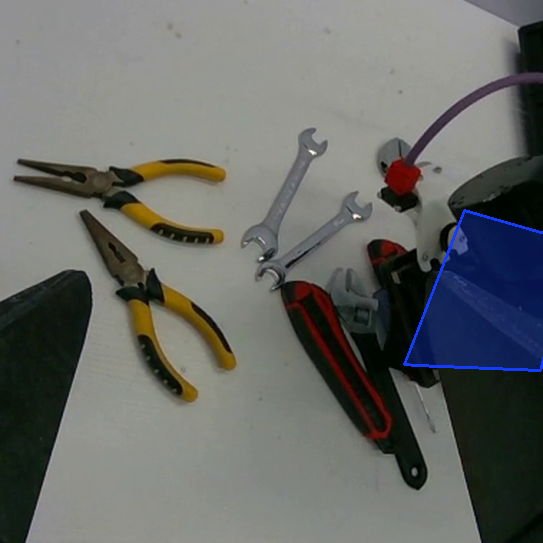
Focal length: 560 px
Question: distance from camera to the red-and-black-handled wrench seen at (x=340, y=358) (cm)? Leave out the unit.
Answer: 45.4

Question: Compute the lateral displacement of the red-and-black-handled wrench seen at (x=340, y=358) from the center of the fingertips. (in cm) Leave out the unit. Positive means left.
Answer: -5.6

